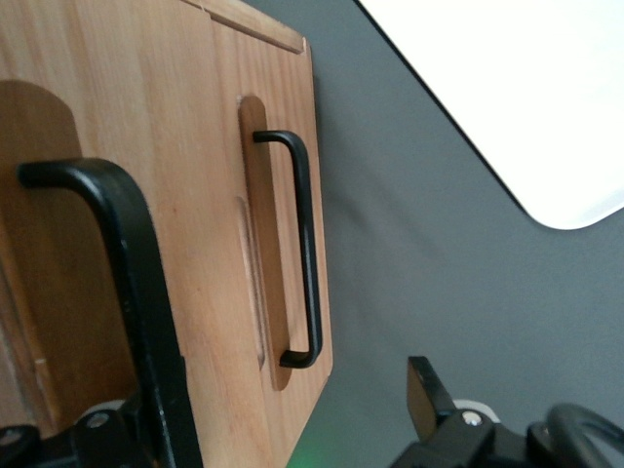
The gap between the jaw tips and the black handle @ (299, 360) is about 123 mm.
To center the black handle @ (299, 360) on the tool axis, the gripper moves 3 mm left and 53 mm down.
